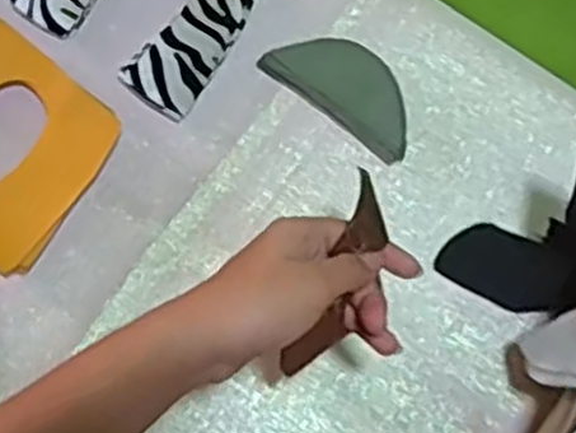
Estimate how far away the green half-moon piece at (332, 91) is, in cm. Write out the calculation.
Edges: (267, 52), (405, 154)
True size: about 12.1 cm
Size in the image = sqrt((405 - 267)^2 + (154 - 52)^2) = 172 px
Focal length: about 920 px
Depth = focal length * true size / size in the image = 920 * 12.1 / 172 = 64.7 cm
